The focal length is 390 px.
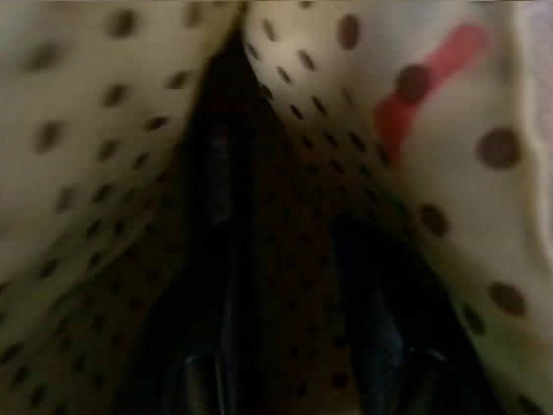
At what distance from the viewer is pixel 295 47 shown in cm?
6.3

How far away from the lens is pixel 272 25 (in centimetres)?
6.4

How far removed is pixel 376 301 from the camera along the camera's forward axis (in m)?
0.06

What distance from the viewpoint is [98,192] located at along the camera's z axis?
72mm

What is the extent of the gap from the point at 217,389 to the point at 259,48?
0.06 m

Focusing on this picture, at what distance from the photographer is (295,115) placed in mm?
78

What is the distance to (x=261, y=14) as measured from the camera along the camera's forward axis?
65 millimetres

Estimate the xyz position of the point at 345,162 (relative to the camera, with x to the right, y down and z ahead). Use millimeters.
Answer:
(13, -8, 74)

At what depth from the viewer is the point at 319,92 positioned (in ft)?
0.21

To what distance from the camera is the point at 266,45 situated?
6.8 centimetres

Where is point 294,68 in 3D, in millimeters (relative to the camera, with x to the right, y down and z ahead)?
(3, -24, 66)

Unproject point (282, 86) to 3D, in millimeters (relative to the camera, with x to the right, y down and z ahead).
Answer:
(1, -23, 72)

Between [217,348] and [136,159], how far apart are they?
3.2 centimetres

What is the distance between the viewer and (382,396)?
0.206 ft
